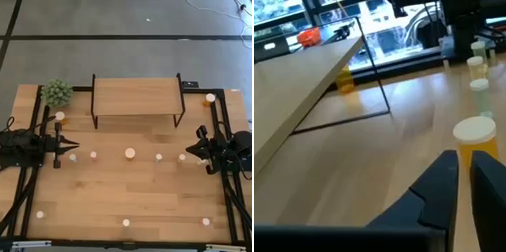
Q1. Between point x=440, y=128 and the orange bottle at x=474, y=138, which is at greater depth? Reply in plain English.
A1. The more distant is point x=440, y=128.

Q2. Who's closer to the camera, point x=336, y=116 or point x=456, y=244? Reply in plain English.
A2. That would be point x=456, y=244.

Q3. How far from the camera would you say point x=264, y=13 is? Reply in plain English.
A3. Its depth is about 2.76 m.

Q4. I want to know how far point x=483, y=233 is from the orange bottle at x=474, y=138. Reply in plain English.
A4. Somewhere around 0.25 m.

